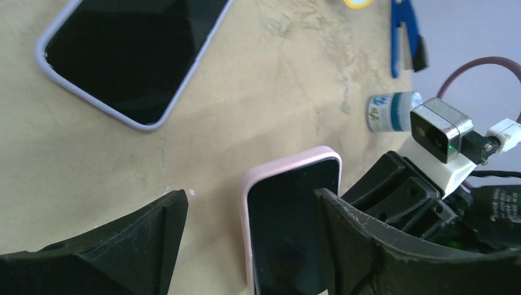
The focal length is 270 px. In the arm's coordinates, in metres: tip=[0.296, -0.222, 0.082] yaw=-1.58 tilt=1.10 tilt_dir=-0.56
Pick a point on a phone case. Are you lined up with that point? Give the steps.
Phone case: at (282, 165)
Going straight down, the gripper lands at: (182, 184)
Error right in the image ≈ 0.026 m
Error up in the image ≈ 0.016 m
Image right, in the arm's axes = (cos(yaw), sin(yaw)) = (cos(-1.58), sin(-1.58)) = (-0.009, -1.000)
Image up, in the arm's axes = (-sin(yaw), cos(yaw)) = (1.000, -0.009)
Move = error right · image right + error up · image up = 0.026 · (-0.009, -1.000) + 0.016 · (1.000, -0.009) = (0.016, -0.026) m
Goal = tip + move = (0.296, -0.222) + (0.016, -0.026) = (0.312, -0.248) m
Distance to move = √(0.016² + (-0.026)²) = 0.031 m
Lined up (within 0.02 m)? 0.031 ≥ 0.02, so no
